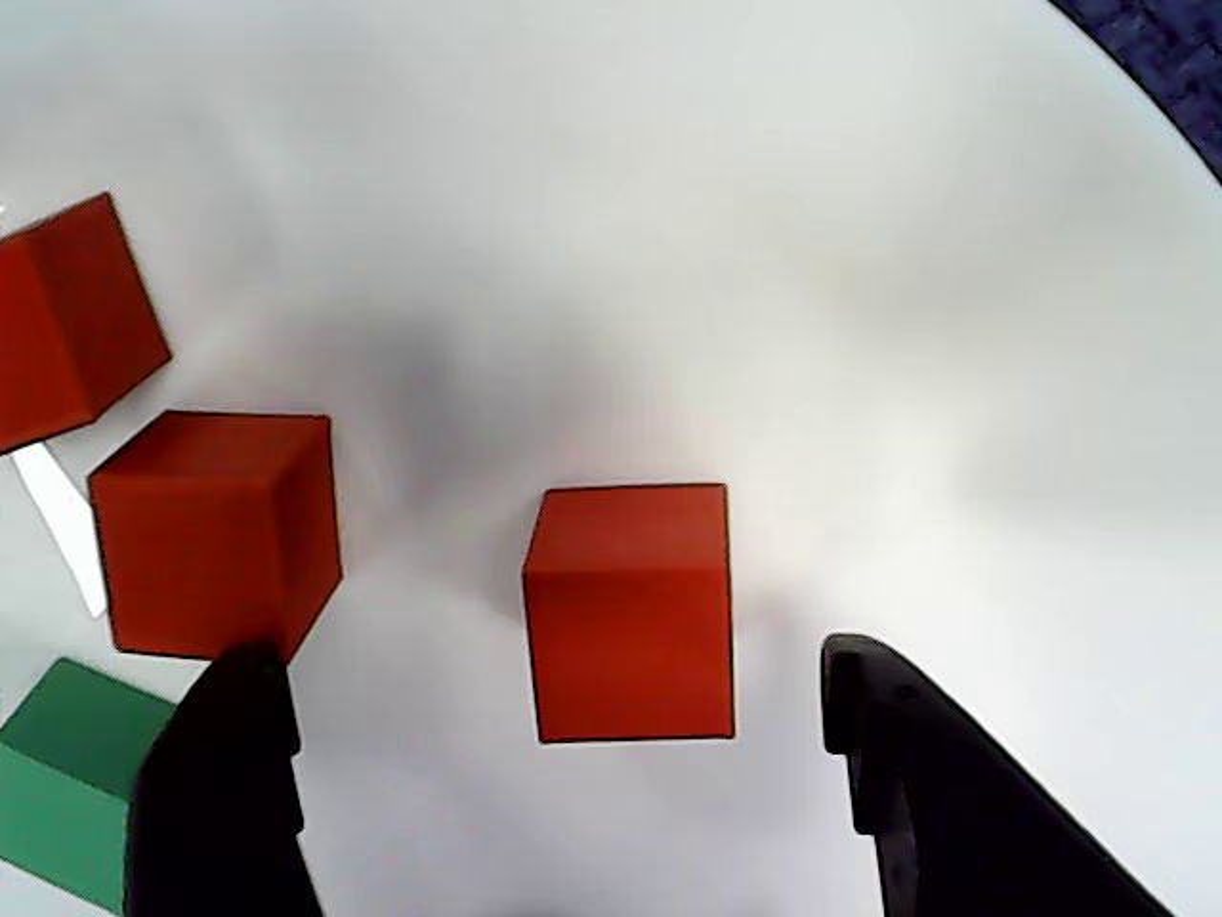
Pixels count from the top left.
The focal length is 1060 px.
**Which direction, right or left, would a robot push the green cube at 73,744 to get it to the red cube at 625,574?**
right

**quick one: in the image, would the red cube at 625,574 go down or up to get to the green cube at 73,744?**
down

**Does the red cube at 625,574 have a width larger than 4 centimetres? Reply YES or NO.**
NO

